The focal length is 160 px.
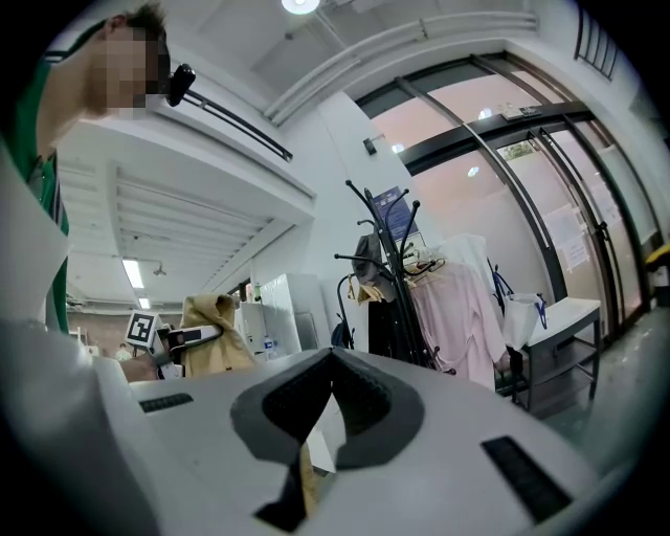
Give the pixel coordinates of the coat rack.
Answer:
(388, 272)

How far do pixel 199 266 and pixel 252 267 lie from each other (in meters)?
1.254

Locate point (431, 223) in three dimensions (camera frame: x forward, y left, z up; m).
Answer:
(1.048, -0.729, 0.349)

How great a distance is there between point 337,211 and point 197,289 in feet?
13.731

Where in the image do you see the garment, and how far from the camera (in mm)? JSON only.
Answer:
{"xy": [218, 357], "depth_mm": 233}

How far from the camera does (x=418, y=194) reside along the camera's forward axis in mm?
1118

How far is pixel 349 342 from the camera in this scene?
103.3cm

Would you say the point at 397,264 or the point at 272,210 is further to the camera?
the point at 272,210

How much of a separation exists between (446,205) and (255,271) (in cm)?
248.7

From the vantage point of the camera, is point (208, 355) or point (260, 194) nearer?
point (208, 355)

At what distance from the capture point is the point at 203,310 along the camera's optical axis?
249 mm

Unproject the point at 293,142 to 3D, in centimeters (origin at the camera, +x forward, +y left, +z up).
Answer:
(219.1, 68.2, 213.7)

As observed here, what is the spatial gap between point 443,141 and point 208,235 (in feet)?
9.903

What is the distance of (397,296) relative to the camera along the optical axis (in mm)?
499

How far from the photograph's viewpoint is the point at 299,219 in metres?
1.683

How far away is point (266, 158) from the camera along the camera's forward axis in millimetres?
1150

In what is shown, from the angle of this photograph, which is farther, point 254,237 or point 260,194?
point 254,237

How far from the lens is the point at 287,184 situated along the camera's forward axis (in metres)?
1.469

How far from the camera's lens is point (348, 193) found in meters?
1.496
